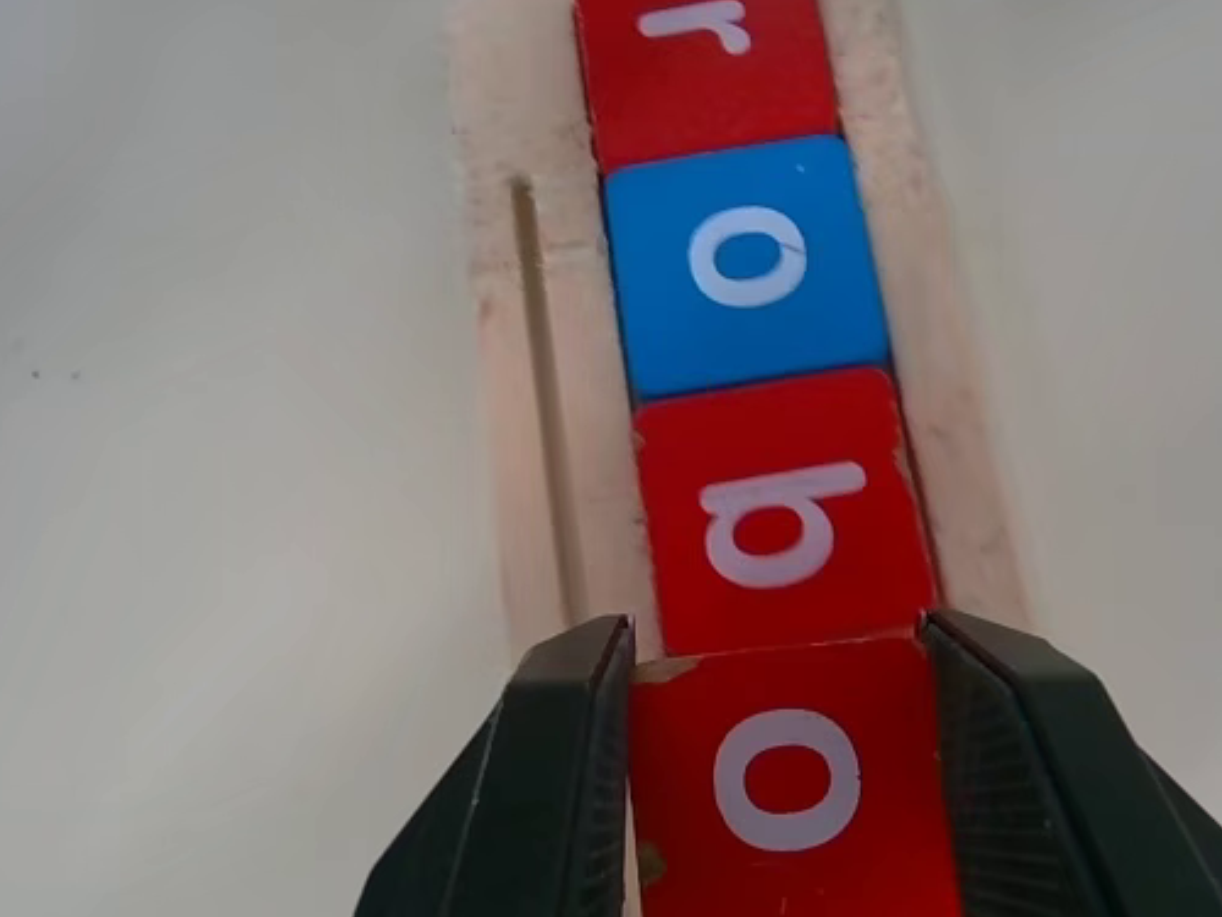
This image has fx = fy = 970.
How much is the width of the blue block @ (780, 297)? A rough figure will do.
approx. 3 centimetres

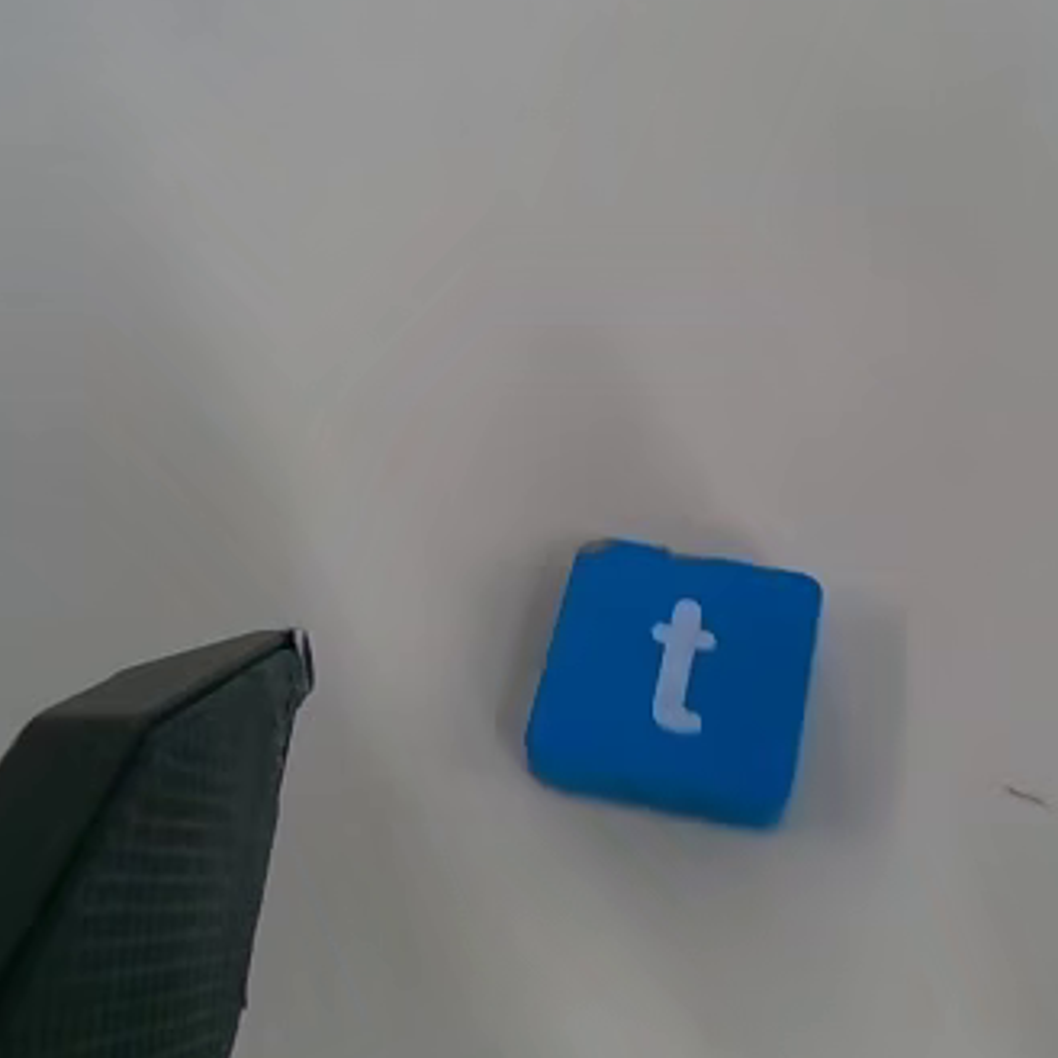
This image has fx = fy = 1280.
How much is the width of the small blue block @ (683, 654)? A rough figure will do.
approx. 3 centimetres

